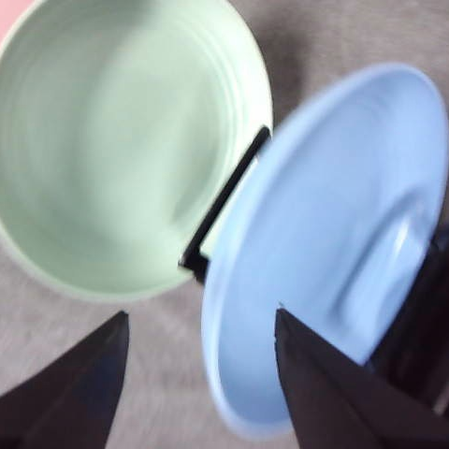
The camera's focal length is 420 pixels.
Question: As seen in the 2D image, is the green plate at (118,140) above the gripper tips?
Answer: yes

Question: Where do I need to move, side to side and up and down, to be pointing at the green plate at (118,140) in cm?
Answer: left: 5.3 cm and up: 2.4 cm

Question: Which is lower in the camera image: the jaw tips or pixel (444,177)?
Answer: the jaw tips

